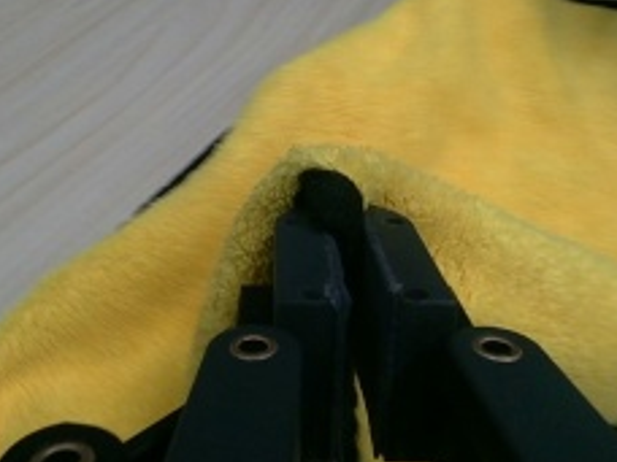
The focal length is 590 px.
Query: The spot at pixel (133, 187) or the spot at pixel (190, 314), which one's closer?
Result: the spot at pixel (190, 314)
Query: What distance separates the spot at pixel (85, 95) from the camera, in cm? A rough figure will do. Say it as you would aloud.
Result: twenty-six centimetres
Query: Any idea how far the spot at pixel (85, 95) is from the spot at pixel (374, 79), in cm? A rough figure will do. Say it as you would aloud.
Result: thirteen centimetres
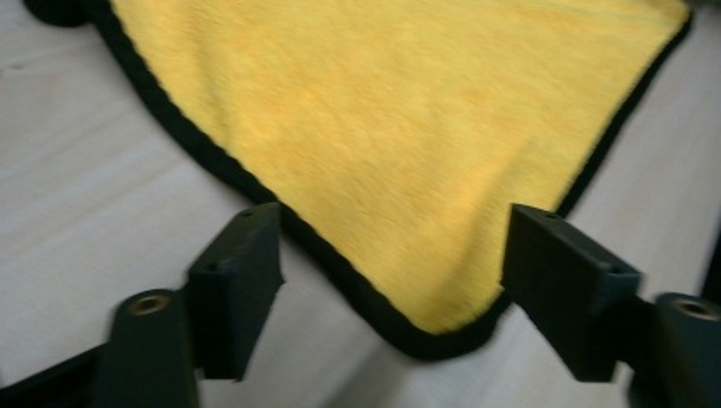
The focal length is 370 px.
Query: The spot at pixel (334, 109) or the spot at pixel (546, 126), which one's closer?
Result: the spot at pixel (334, 109)
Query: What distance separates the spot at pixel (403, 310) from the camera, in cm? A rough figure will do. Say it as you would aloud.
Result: thirteen centimetres
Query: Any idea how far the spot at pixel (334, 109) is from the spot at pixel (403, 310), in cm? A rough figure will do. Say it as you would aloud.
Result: ten centimetres
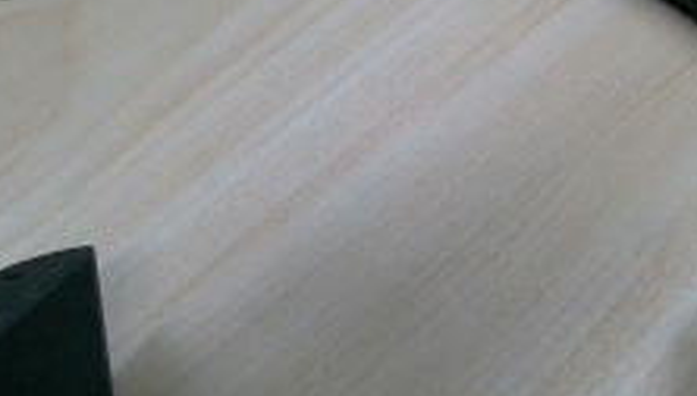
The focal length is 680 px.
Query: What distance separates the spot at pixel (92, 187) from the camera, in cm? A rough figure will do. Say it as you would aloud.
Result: twelve centimetres
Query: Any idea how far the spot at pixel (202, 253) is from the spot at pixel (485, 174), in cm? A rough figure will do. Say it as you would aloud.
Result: five centimetres
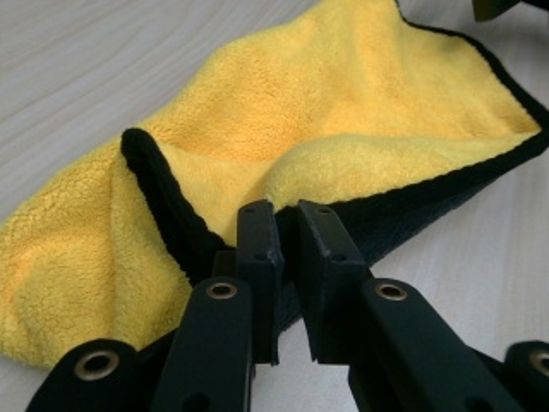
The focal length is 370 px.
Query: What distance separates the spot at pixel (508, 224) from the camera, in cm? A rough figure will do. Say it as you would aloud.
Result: twenty-two centimetres
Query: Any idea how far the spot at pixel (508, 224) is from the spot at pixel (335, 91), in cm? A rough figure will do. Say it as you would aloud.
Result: thirteen centimetres
